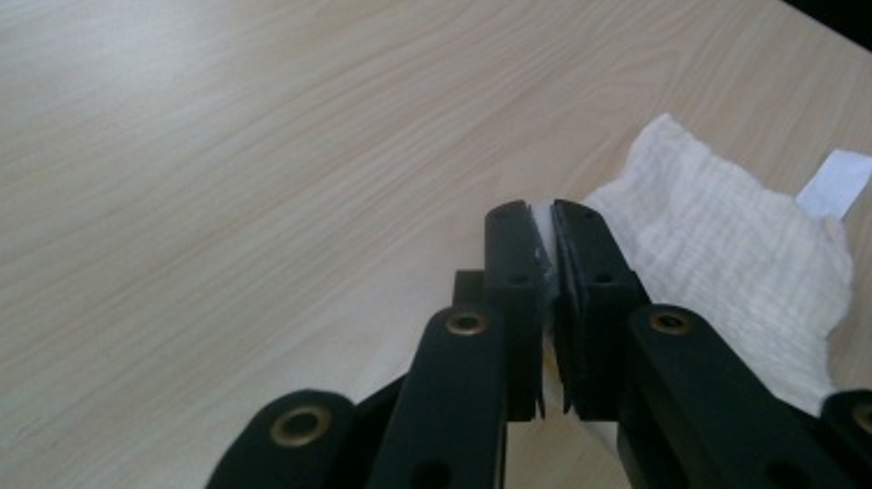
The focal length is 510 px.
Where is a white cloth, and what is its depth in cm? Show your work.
Position in the image: (731, 258)
Edges: (624, 169), (832, 328)
Size in the image = √((832 − 624)² + (328 − 169)²) = 262 px
Real size ≈ 13.5 cm
Distance = focal length × real size ÷ size in the image = 510 × 13.5 ÷ 262 = 26.3 cm
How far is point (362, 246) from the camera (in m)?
0.235
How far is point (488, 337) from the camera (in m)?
0.068
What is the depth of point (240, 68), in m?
0.281
